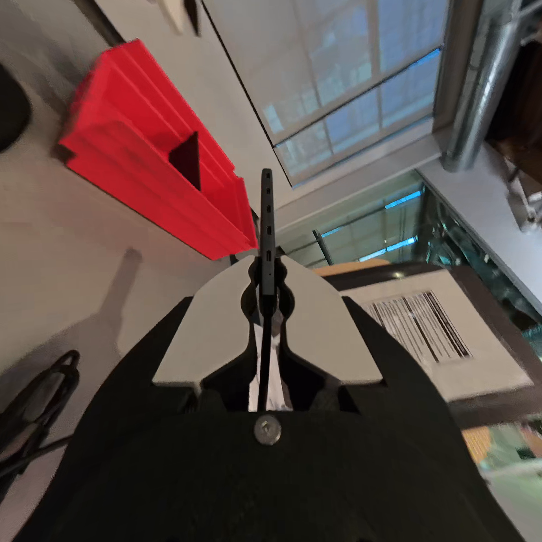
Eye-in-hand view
Prompt: distance from camera to the hub near x=268, y=231?
A) 14 cm
B) 6 cm
C) 9 cm
Response: A) 14 cm

Prompt: distance from camera to the spot at x=127, y=130?
A) 34 cm
B) 23 cm
Response: B) 23 cm

Prompt: distance from camera to the spot at x=227, y=105?
A) 1315 cm
B) 426 cm
C) 749 cm
D) 243 cm
Response: D) 243 cm

Prompt: distance from camera to the spot at x=97, y=279?
A) 48 cm
B) 24 cm
Response: B) 24 cm

Prompt: distance from camera to the spot at x=344, y=45?
A) 492 cm
B) 227 cm
C) 104 cm
D) 1070 cm
Response: B) 227 cm

Prompt: distance from camera to the spot at x=235, y=347?
A) 2 cm
B) 3 cm
C) 7 cm
Response: C) 7 cm

